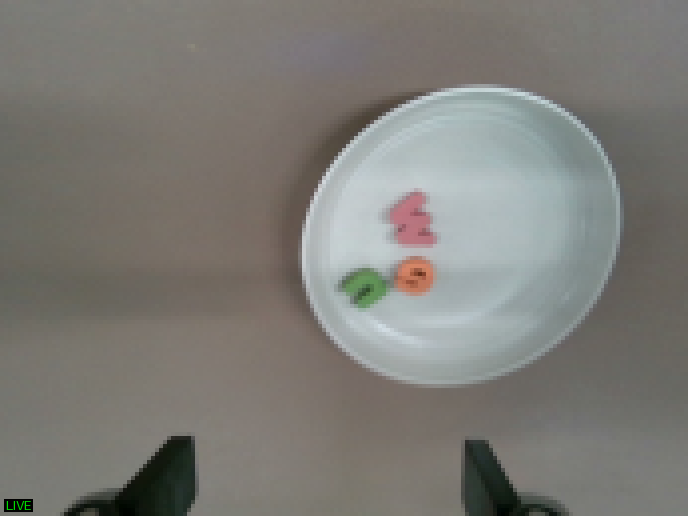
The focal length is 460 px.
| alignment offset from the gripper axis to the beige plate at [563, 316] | right: 15 cm, up: 2 cm |
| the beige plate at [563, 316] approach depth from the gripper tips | 16 cm |
